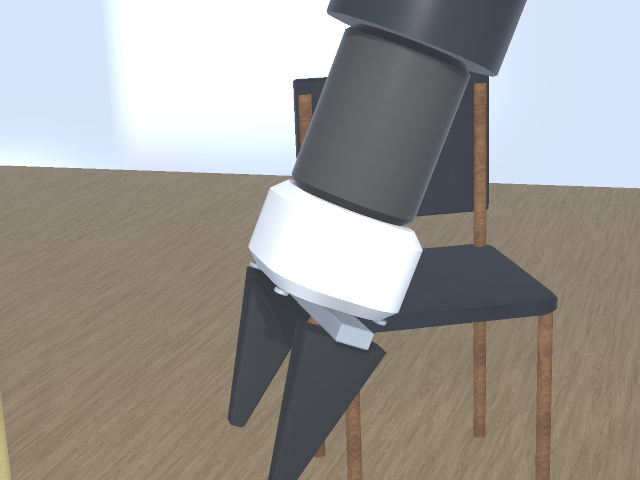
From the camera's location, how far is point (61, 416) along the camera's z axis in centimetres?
277.3

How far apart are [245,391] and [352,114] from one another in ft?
0.397

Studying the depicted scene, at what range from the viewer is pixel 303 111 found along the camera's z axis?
229.3 cm

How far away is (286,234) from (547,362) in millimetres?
1828

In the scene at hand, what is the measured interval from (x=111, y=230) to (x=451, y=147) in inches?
95.50

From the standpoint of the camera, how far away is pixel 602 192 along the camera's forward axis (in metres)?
4.843

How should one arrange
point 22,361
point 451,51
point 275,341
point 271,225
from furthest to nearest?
1. point 22,361
2. point 275,341
3. point 271,225
4. point 451,51

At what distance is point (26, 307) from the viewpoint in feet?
11.849

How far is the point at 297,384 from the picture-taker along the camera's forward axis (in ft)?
1.162

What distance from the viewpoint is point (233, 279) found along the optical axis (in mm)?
3821

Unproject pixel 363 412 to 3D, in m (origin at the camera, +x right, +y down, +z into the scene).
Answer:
(0.107, 0.424, 2.729)

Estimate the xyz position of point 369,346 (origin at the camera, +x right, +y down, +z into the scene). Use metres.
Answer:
(0.016, 0.035, 0.360)

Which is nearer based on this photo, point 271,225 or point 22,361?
point 271,225

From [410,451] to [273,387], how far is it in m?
0.513

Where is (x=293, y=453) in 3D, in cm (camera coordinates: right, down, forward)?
(-0.9, 7.0, 36.3)

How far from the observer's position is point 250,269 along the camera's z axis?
1.370 feet

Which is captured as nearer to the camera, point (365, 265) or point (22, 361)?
point (365, 265)

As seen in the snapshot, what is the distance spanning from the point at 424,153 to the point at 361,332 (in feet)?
0.211

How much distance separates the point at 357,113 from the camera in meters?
0.361

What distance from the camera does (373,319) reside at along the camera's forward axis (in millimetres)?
373

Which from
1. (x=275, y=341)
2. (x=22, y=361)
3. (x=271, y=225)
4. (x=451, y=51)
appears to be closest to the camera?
(x=451, y=51)

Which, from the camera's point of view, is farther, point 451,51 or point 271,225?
point 271,225

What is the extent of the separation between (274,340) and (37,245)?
407.4cm
